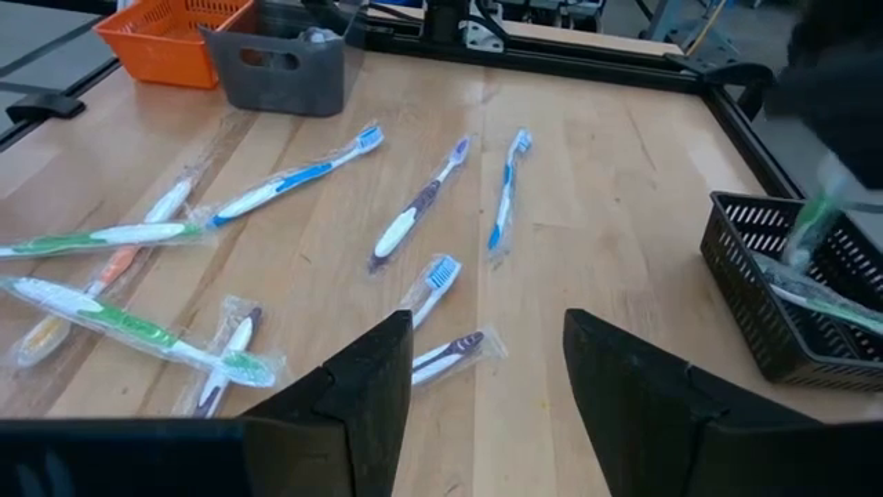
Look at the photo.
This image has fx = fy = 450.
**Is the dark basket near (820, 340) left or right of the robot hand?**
right

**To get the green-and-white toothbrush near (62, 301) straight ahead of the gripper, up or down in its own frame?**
down

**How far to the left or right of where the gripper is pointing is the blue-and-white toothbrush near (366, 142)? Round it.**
9 centimeters left

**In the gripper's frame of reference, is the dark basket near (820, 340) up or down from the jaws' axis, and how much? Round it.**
12 centimeters down

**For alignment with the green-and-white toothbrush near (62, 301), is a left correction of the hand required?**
yep

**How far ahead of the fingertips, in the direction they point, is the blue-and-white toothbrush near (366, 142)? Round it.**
about 35 centimeters

